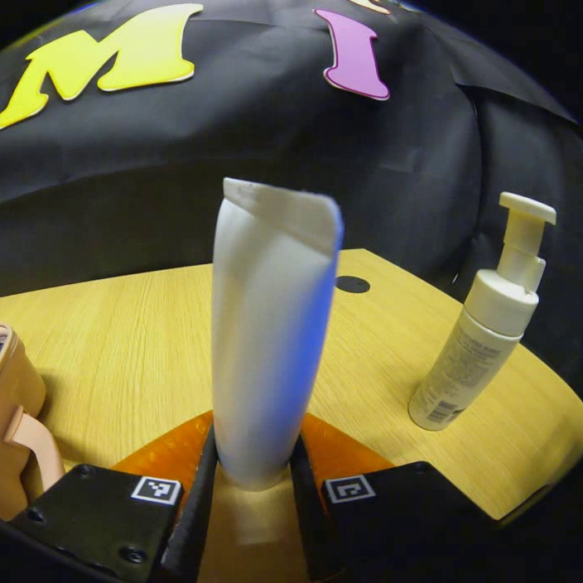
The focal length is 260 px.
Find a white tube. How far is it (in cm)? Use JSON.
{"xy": [277, 243], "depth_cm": 5.8}
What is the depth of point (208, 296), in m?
0.310
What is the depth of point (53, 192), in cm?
25.5
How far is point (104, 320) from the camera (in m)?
0.259
